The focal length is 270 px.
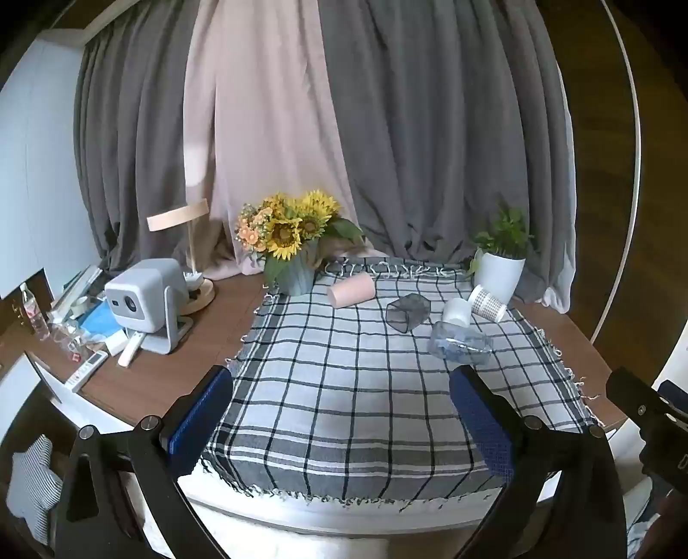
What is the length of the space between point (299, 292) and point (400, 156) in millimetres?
468

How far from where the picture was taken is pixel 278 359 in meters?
0.500

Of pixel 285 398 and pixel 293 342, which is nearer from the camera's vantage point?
pixel 285 398

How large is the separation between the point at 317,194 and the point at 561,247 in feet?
2.329

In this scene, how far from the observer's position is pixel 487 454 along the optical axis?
7.0 cm

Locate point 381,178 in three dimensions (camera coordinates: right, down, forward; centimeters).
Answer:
(11.1, -30.8, 66.8)

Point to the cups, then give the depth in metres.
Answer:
[457,311], 0.537 metres

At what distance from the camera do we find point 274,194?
2.342 feet

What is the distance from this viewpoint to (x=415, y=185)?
0.672 meters

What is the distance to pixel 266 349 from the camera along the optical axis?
0.525m

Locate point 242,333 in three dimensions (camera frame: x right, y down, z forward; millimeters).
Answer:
(-229, 96, 583)

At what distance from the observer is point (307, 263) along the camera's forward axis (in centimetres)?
68.1

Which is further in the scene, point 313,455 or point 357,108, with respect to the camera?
point 357,108

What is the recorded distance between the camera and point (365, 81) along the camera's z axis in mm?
521

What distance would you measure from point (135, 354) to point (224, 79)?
2.565ft

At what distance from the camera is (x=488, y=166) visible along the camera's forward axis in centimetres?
59.6

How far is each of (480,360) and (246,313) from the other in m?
0.558

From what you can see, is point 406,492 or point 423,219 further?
point 423,219

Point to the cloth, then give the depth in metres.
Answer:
(344, 409), 0.398 metres
